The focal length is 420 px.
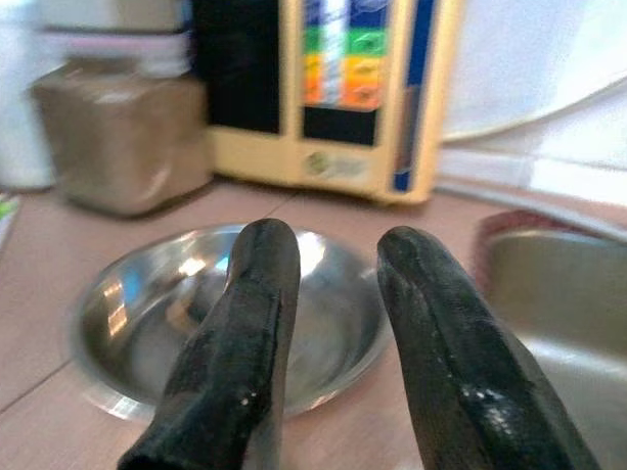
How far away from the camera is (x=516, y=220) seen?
1.316ft

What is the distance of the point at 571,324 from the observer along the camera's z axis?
1.359ft

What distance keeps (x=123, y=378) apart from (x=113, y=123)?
0.21 m

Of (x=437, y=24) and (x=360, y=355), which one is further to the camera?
(x=437, y=24)

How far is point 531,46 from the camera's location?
0.41m

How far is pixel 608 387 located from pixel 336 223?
0.31 meters

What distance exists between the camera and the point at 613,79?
1.305ft

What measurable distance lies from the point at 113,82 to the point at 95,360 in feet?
0.72

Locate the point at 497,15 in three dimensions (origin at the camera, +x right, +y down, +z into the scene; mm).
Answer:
(186, -222, 415)

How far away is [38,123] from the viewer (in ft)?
1.13

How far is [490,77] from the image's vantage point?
1.439ft

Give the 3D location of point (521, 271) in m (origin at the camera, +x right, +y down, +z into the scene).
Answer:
(0.201, 0.035, 0.399)

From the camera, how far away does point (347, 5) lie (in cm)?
31.0

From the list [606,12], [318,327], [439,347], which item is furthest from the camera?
[606,12]

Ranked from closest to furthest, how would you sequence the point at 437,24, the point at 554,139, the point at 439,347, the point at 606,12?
1. the point at 439,347
2. the point at 437,24
3. the point at 606,12
4. the point at 554,139

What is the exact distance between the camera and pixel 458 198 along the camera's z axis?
17.02 inches

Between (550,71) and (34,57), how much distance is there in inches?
18.44

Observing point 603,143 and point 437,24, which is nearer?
point 437,24

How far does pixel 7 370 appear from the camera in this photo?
205 mm

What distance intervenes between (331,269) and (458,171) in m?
0.29

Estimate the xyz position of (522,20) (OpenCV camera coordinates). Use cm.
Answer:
(20.8, -21.4, 40.9)

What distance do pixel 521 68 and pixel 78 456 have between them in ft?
1.58

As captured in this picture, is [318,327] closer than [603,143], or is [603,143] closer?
[318,327]
